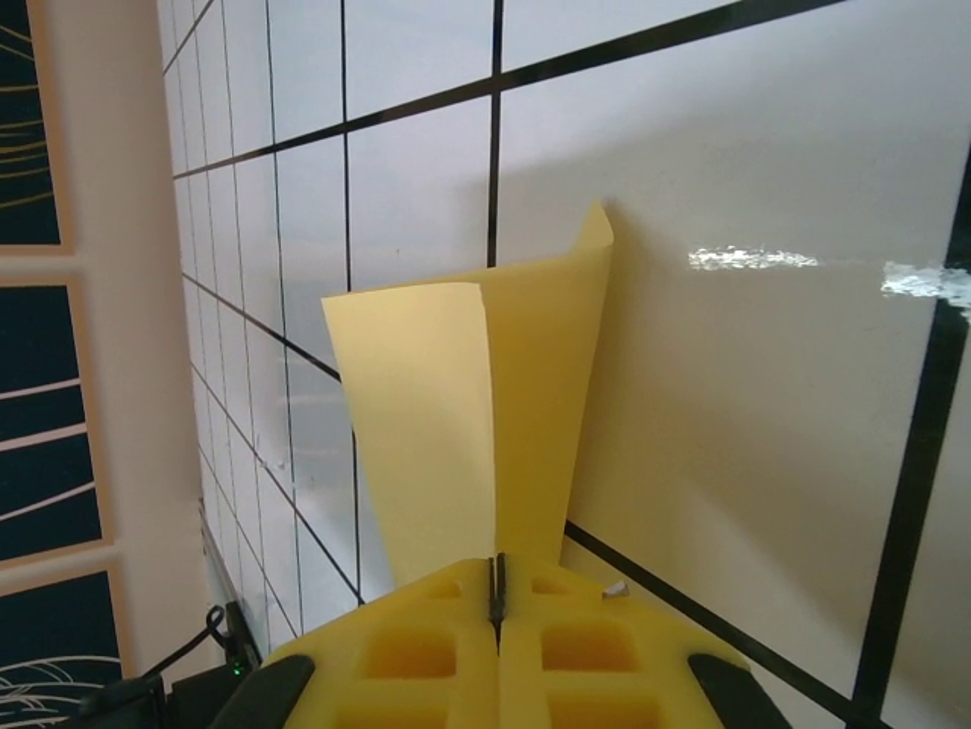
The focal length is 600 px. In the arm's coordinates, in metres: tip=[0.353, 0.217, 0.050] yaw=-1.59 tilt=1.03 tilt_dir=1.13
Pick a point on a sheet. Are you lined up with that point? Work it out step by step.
Sheet: pixel (455, 410)
Going straight down, the gripper lands at: (666, 537)
Gap right in the image ≈ -0.026 m
Gap up in the image ≈ 0.024 m
Image right, in the arm's axes = (cos(yaw), sin(yaw)) = (cos(-1.59), sin(-1.59)) = (-0.019, -1.000)
Image up, in the arm's axes = (-sin(yaw), cos(yaw)) = (1.000, -0.019)
Move = gap right · image right + gap up · image up = -0.026 · (-0.019, -1.000) + 0.024 · (1.000, -0.019) = (0.024, 0.026) m
Target = tip + move = (0.353, 0.217) + (0.024, 0.026) = (0.377, 0.243) m
Distance to move = √(0.024² + 0.026²) = 0.035 m
Lined up (within 0.02 m)? 0.035 ≥ 0.02, so no
